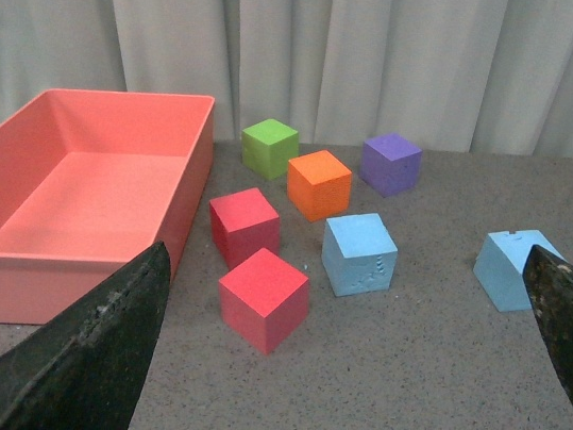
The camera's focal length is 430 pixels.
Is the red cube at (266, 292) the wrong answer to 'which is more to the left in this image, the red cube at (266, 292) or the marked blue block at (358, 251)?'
no
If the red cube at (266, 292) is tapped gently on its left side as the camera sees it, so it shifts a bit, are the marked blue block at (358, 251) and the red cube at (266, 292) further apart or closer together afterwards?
closer together
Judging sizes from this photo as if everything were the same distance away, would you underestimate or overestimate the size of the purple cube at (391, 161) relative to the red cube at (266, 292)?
underestimate
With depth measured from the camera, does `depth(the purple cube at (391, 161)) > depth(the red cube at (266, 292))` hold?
yes
